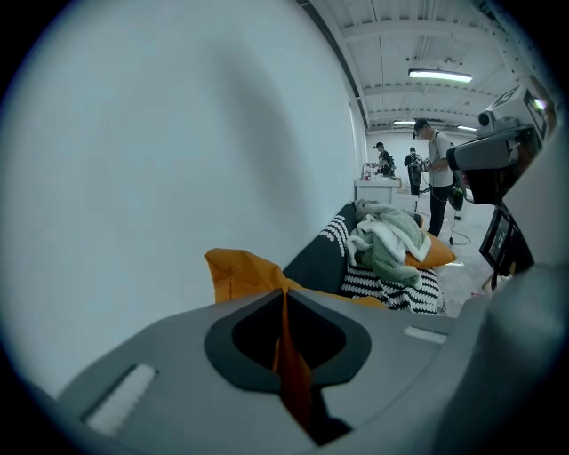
If you measured from the camera, would pixel (356,126) or the cushion at (237,272) be closer? Format: JSON
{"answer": "cushion at (237,272)"}
Compute the depth of pixel (241,112) in camera coordinates. Give it in cm. Format: JSON
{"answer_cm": 23.4}
Is the camera more than 20 cm away from pixel (334,251)? Format: JSON
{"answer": true}
How far does pixel (353,220) lie from the point of view of this shot? Give it in cm. Format: JSON
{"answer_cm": 87.4}
Find the distance between pixel (293,150) and the camera. Give it in cm. Format: JSON
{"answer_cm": 40.4}
Could you estimate how far pixel (402,163) is from the camera? Give it in cm. Format: JSON
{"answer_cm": 386.3}
Is pixel (322,160) less than 80 cm from the camera? Format: JSON
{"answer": true}
